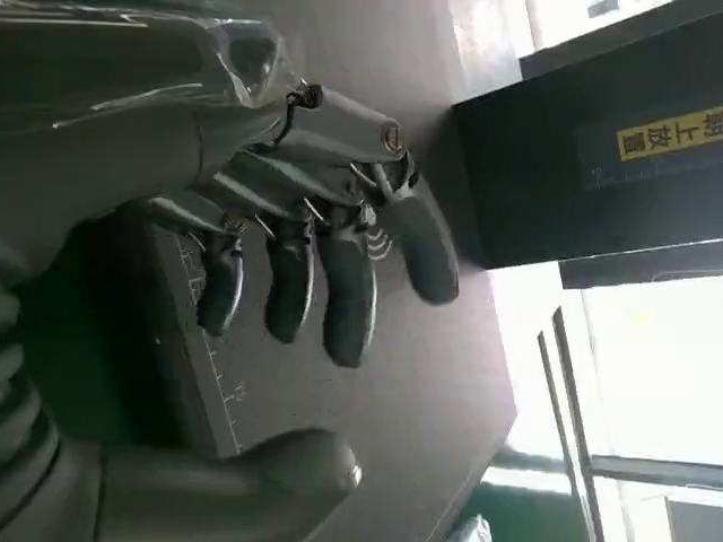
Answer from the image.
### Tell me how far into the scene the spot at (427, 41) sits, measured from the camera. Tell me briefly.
In this image, the depth of the spot at (427, 41) is roughly 15.8 in.

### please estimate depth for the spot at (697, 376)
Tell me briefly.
In this image, the depth of the spot at (697, 376) is roughly 85.7 in.

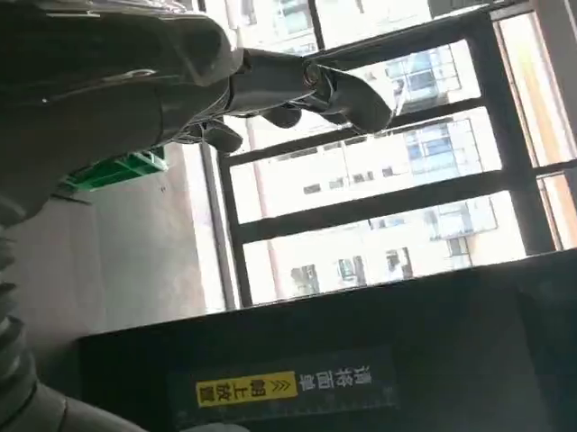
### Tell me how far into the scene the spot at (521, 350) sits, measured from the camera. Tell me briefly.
In this image, the depth of the spot at (521, 350) is roughly 11.8 in.

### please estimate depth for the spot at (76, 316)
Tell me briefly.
In this image, the depth of the spot at (76, 316) is roughly 15.4 in.

